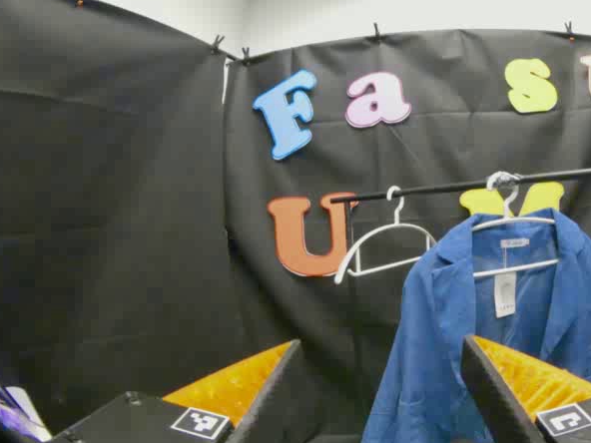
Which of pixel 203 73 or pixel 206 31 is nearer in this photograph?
pixel 203 73

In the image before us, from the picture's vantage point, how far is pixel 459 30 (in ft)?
2.592

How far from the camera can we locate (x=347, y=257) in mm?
518

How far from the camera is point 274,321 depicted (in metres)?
1.046

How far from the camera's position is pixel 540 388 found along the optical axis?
0.075 meters

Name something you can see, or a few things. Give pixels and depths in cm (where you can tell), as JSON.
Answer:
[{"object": "white hanger", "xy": [509, 218]}, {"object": "rail", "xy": [569, 175], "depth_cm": 31.7}]

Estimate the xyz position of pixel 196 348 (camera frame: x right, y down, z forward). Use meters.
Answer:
(-0.333, 0.438, 0.893)

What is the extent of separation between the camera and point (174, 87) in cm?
91.2

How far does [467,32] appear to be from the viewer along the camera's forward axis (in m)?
0.779

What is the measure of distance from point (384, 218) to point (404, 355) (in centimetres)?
53.0

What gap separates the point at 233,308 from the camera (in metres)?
1.011

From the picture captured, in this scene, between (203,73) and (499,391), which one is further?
(203,73)

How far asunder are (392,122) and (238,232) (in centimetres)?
63.9

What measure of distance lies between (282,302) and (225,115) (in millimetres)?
751

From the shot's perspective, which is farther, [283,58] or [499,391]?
[283,58]

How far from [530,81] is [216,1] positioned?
1.714m

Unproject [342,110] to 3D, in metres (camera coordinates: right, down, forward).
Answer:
(0.137, -0.403, 0.955)

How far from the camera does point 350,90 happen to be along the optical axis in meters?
0.940
